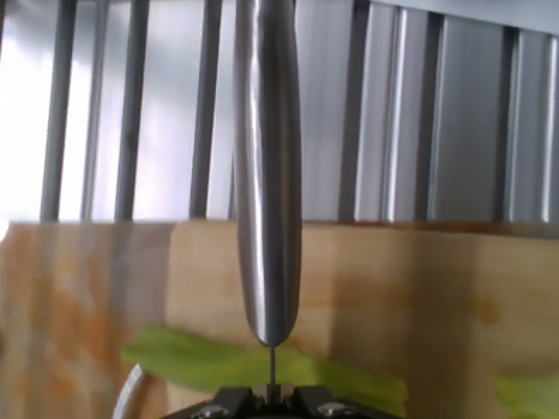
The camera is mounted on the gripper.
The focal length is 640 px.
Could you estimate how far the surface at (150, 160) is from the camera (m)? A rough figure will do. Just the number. 0.35
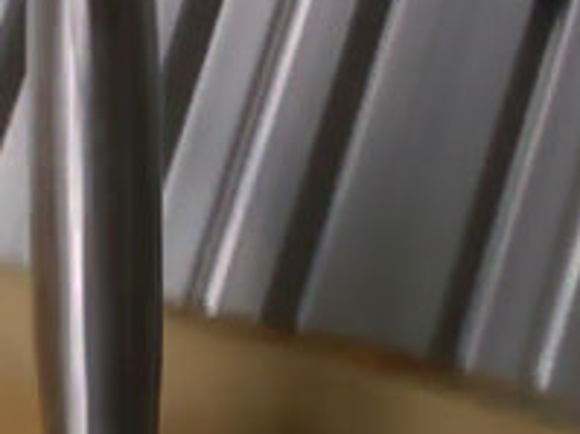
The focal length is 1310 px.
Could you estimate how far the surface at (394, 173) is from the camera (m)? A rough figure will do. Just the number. 0.32
